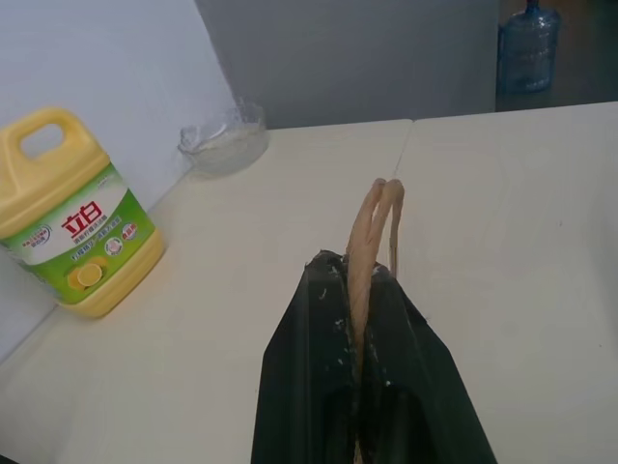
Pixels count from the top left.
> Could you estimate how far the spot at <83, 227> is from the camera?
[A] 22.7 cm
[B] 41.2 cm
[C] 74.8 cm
[B]
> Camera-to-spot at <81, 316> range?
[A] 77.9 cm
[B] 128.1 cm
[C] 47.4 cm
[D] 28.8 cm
[C]
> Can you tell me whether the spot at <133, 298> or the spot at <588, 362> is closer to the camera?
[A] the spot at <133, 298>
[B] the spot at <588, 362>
[B]
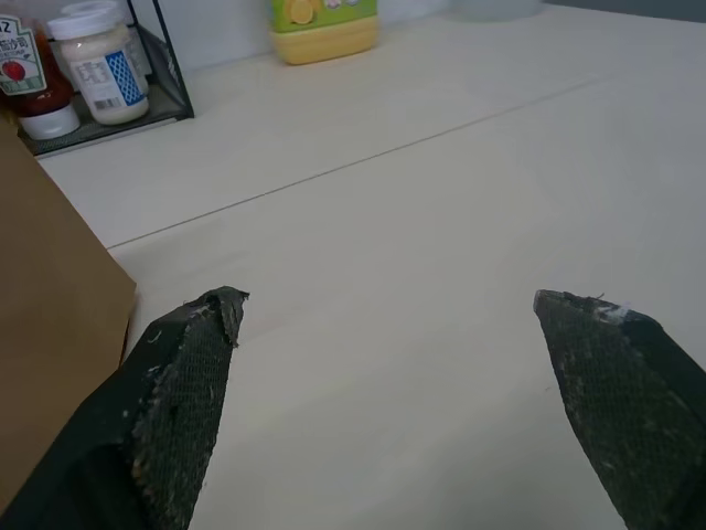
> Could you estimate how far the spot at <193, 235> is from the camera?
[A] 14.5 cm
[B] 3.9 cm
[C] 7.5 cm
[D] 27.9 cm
[D]
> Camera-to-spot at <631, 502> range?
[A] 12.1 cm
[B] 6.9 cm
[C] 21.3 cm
[B]
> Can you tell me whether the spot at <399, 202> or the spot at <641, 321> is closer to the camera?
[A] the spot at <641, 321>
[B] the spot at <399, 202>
[A]
